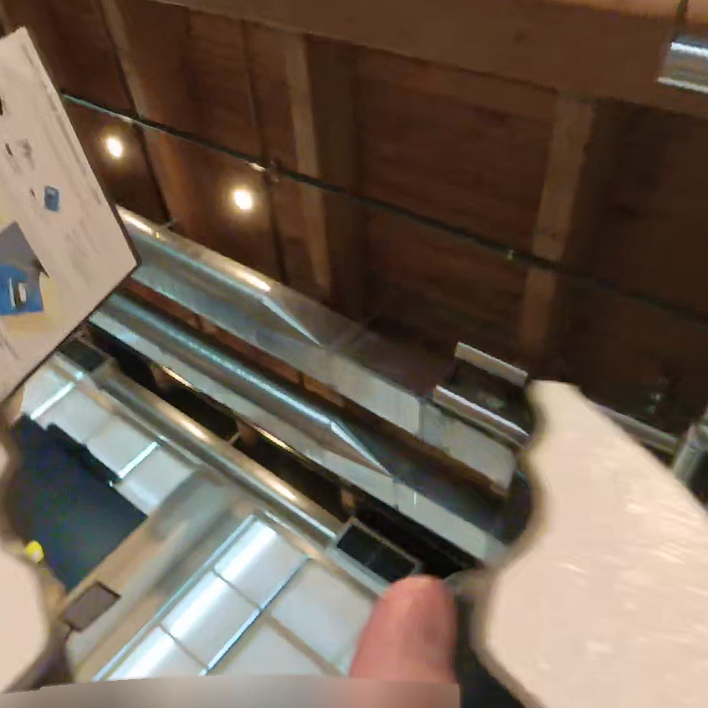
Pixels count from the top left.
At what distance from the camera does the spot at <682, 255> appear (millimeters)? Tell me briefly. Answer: From the viewpoint of this photo, the spot at <682, 255> is 2825 mm away.
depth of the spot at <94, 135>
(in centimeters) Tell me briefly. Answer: The z-distance from the camera to the spot at <94, 135> is 470.2 cm.
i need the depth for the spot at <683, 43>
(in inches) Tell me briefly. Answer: From where the picture was taken, the spot at <683, 43> is about 62.6 in away.
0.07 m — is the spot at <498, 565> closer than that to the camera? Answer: No.
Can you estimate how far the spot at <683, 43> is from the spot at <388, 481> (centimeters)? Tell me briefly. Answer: The distance of the spot at <388, 481> from the spot at <683, 43> is about 281.4 cm.
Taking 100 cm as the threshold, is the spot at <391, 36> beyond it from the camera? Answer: Yes.
